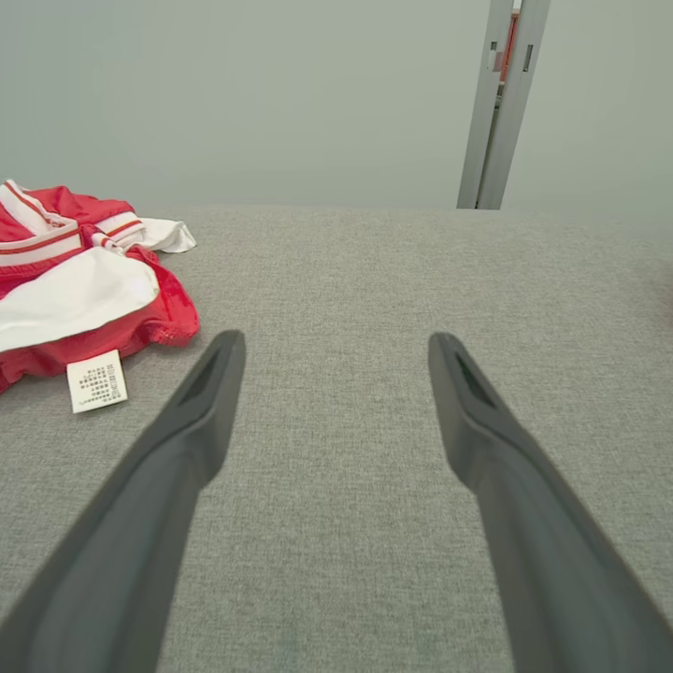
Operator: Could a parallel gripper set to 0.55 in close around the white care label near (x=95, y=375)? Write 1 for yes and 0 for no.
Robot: 0
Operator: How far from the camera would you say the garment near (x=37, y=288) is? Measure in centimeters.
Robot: About 25.8 cm
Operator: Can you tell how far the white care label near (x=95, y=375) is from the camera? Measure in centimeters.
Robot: About 24.1 cm
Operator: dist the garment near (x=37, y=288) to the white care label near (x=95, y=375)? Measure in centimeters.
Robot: About 6.6 cm
